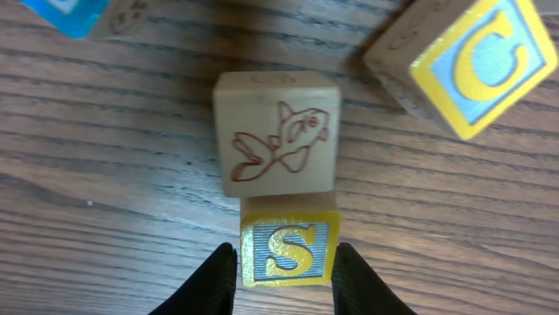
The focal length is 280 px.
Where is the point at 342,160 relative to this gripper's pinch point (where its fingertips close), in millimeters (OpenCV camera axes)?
(25, -33, 15)

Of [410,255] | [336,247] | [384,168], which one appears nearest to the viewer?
[336,247]

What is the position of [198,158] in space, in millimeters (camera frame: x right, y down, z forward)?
(-30, 0, 104)

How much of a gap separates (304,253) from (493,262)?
0.12m

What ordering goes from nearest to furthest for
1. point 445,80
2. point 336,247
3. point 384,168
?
point 445,80 < point 336,247 < point 384,168

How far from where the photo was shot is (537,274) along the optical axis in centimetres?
15.4

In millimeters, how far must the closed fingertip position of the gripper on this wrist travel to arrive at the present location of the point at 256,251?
10

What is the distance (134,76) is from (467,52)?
0.09 m

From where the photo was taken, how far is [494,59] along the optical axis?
0.225 ft

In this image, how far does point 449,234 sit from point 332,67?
9.9 centimetres

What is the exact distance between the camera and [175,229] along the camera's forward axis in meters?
0.12

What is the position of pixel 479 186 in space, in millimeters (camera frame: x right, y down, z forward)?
(88, 13, 124)

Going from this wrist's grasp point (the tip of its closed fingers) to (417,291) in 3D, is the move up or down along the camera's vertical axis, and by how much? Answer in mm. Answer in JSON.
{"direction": "down", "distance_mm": 36}

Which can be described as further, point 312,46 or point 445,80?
point 312,46

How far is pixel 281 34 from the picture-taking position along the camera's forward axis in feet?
0.29

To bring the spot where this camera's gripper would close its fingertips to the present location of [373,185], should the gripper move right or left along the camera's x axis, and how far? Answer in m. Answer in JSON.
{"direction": "right", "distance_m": 0.039}

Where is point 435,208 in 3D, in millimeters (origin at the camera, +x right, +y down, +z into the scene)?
(69, 22, 126)

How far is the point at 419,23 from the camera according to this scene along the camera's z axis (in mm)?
77

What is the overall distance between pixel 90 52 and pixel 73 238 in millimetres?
73

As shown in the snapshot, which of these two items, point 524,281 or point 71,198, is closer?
point 71,198

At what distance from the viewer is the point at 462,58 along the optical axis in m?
0.07

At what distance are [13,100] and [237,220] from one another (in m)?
0.08

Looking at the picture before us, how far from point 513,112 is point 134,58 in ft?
0.46

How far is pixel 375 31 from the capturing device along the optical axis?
0.299 feet

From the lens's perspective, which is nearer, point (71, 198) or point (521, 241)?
point (71, 198)

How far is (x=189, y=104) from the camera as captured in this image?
95 millimetres

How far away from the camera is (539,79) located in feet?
0.23
